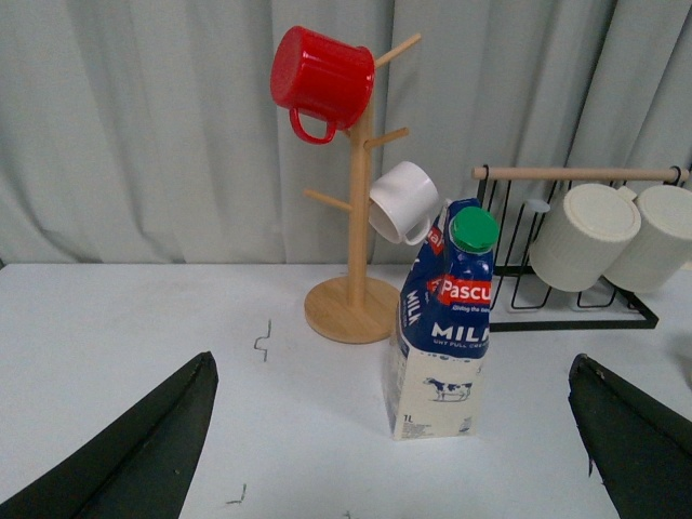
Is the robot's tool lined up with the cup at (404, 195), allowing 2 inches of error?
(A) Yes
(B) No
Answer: B
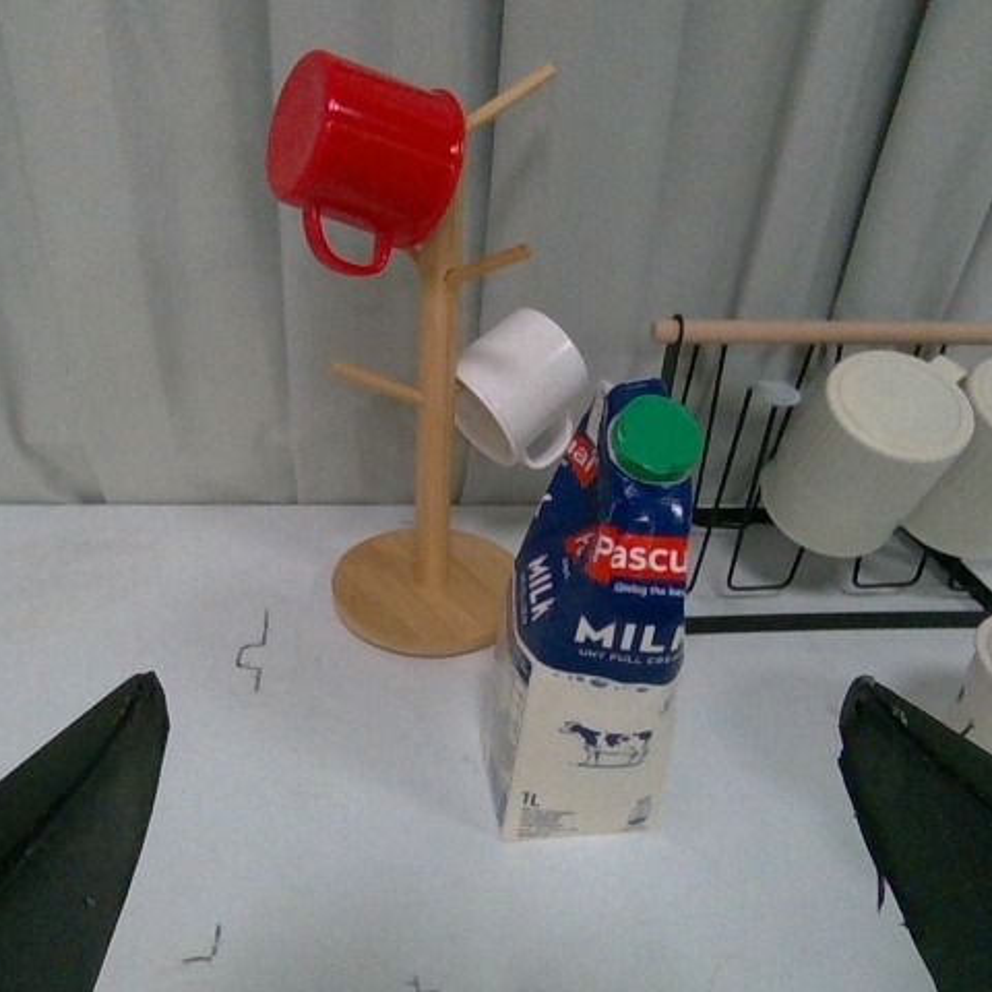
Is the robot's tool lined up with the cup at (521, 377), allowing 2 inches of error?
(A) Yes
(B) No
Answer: B
